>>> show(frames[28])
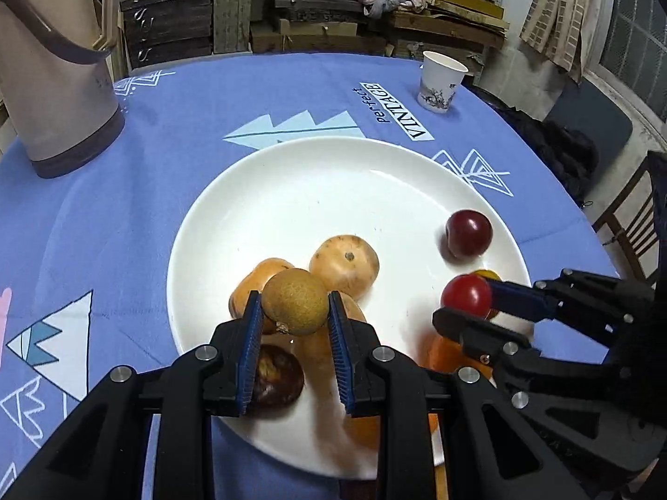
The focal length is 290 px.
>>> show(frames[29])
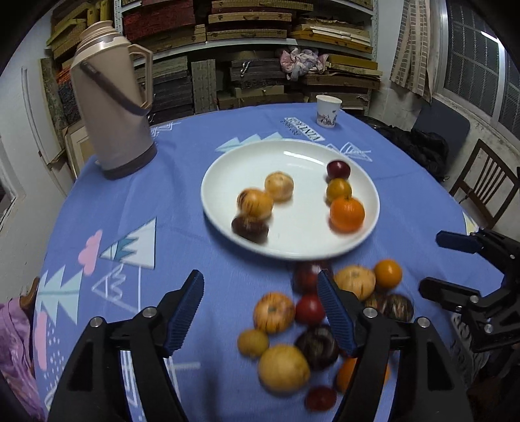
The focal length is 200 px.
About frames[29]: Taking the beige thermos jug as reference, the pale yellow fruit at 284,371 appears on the right side in the photo.
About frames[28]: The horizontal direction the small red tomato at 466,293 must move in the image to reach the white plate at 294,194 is left.
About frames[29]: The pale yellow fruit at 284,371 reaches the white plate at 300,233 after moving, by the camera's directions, 3.3 cm to the right, 9.7 cm up and 13.2 cm forward.
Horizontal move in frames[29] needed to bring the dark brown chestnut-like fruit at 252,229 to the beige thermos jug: left.
